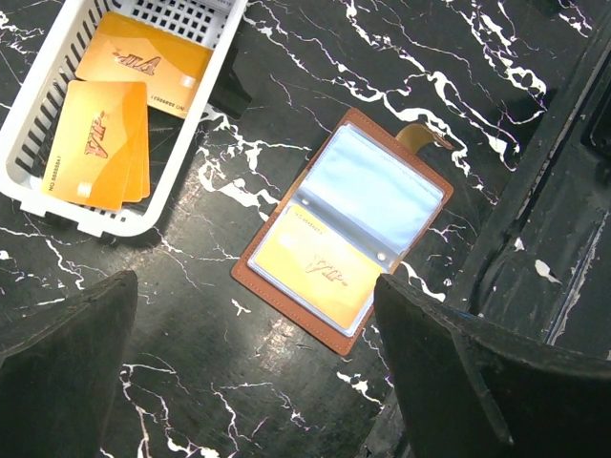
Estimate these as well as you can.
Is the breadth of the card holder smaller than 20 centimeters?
yes
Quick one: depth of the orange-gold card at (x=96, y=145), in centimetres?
~28.4 centimeters
